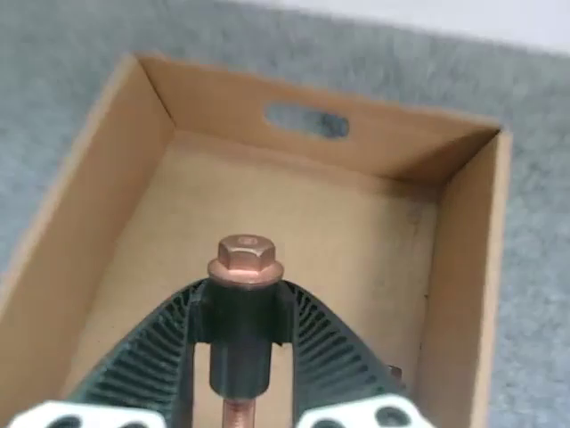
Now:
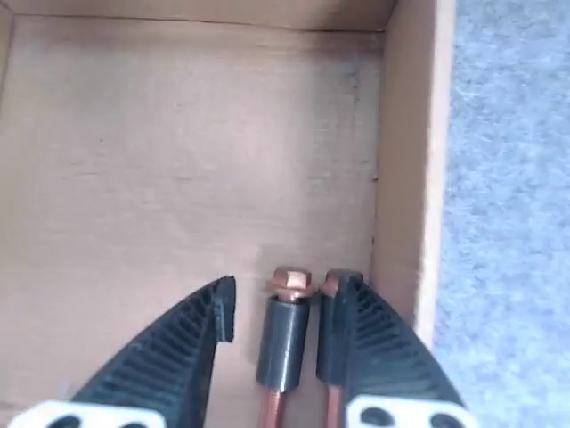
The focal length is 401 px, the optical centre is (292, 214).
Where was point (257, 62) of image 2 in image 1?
[344, 192]
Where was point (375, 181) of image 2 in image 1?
[426, 297]
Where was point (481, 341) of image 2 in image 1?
out of view
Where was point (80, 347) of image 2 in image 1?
hidden
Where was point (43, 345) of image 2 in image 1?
hidden
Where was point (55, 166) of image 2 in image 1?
[175, 238]
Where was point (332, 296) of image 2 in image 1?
hidden
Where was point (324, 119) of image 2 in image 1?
[390, 242]
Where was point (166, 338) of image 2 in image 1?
on the gripper
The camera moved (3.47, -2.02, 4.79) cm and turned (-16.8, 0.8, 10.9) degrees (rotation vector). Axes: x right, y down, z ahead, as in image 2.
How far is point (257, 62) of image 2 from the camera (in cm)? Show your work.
Match in image 1: (344, 192)
Lens distortion: small
Without the rotation = (344, 192) rotated by (16.8, -0.8, -10.9) degrees = (324, 60)
Parallax in x = 324 - 257 = 67 px
Pixels from centre = 324 - 292 = 32 px
Depth = (focal length * move right - pixels from centre * move ahead) / parallax = (401 * 3.47 - 32 * 4.79) / 67 = (1391.47 - 153.28) / 67 = 1238.19 / 67 = 18.5 cm
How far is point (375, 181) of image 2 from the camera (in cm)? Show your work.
Match in image 1: (426, 297)
Lens distortion: small
Without the rotation = (426, 297) rotated by (16.8, -0.8, -10.9) degrees = (421, 153)
Parallax in x = 421 - 375 = 46 px
Pixels from centre = 421 - 292 = 129 px
Depth = (focal length * move right - pixels from centre * move ahead) / parallax = (401 * 3.47 - 129 * 4.79) / 46 = (1391.47 - 617.91) / 46 = 773.56 / 46 = 16.8 cm
